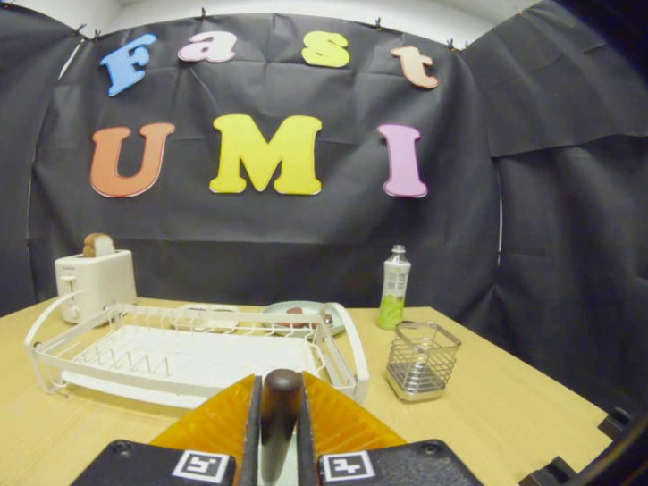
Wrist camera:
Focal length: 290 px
What's the camera's distance to the white toaster near 96,283?
Approximately 42.4 cm.
Pick the farther one: the small green-and-white bottle near 394,289 or the spot at pixel 266,359.
The small green-and-white bottle near 394,289.
Does the white dish rack near 189,356 fall at a range of less than 20 cm from the camera? True or false?
False.
